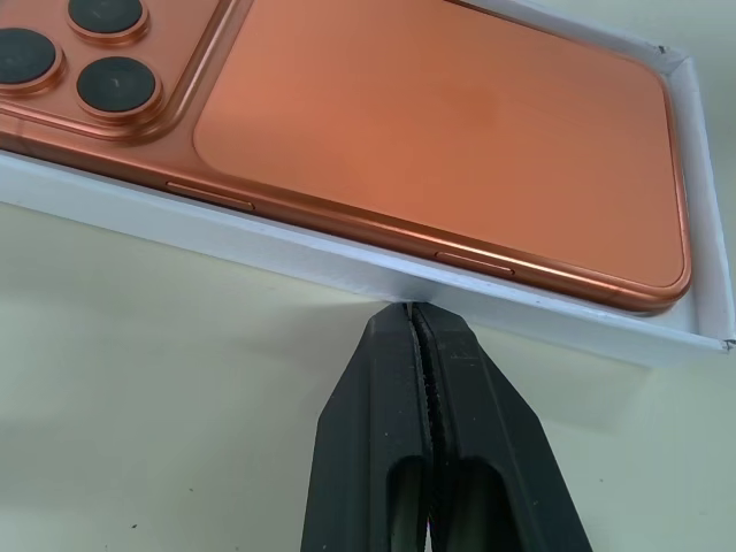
1. Now find how far the spot at pixel x=102, y=519 is from the spot at pixel x=292, y=92. Measure in m. No need to be exact. Tell me briefly.
approx 0.09 m
2. Which has the larger depth value, the spot at pixel x=671, y=102 or the spot at pixel x=450, y=275? Tell me briefly.
The spot at pixel x=671, y=102, I'd say.
3. How much distance separates the camera from the spot at pixel x=390, y=230? Measure in m. No need to be exact. Tell me briefly.
0.09 m, roughly.
4. Find the depth of the spot at pixel x=292, y=92. Measure in m. No need to be exact. Answer in a sentence.
The spot at pixel x=292, y=92 sits about 0.10 m away.
